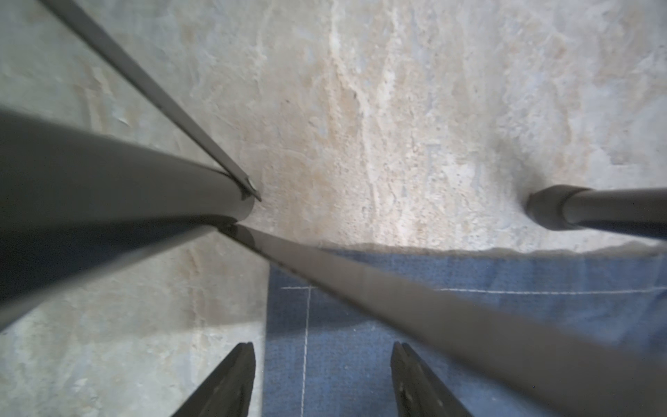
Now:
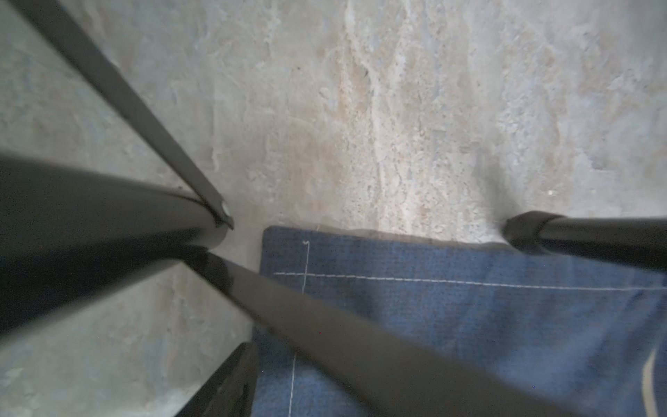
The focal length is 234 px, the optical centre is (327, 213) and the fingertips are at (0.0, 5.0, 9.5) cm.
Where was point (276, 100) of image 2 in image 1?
[268, 136]
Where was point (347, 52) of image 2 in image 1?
[334, 77]
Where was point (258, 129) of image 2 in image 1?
[254, 164]
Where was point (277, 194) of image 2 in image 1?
[276, 223]
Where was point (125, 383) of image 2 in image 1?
[164, 388]
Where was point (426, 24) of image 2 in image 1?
[415, 34]
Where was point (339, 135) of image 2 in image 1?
[331, 161]
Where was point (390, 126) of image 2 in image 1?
[382, 146]
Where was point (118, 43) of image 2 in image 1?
[124, 102]
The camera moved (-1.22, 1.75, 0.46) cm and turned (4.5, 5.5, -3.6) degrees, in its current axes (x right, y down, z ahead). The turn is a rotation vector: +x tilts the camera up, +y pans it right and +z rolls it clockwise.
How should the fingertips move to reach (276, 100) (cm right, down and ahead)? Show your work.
Match in image 1: (268, 136)
Lens distortion: small
Without the rotation = (268, 136) rotated by (-4.5, -5.5, 3.6) degrees = (250, 150)
Shift in y = 150 - 100 = 50 px
Pixels from centre = 150 - 213 = -63 px
Depth = (focal length × move down - pixels from centre × move ahead) / shift = (234 × 1.75 - (-63) × 0.46) / 50 = (409.5 - (-28.98)) / 50 = 438.48 / 50 = 8.8 cm
Right of the camera ≈ -1.9 cm
Down from the camera ≈ -4.0 cm
From the fingertips = (right, down, depth) - fingertips = (-1.9, -4.0, 8.8) - (0.0, 5.0, 9.5) = (-1.9, -9.0, -0.7) cm
Would the fingertips close on that exact spot? no
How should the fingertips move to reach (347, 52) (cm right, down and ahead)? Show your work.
Match in image 1: (334, 77)
Lens distortion: small
Without the rotation = (334, 77) rotated by (-4.5, -5.5, 3.6) degrees = (319, 101)
Shift in y = 101 - 52 = 49 px
Pixels from centre = 101 - 213 = -112 px
Depth = (focal length × move down - pixels from centre × move ahead) / shift = (234 × 1.75 - (-112) × 0.46) / 49 = (409.5 - (-51.52)) / 49 = 461.02 / 49 = 9.4 cm
Right of the camera ≈ 0.8 cm
Down from the camera ≈ -6.1 cm
From the fingertips = (right, down, depth) - fingertips = (0.8, -6.1, 9.4) - (0.0, 5.0, 9.5) = (0.8, -11.1, -0.1) cm
Would the fingertips close on that exact spot? no
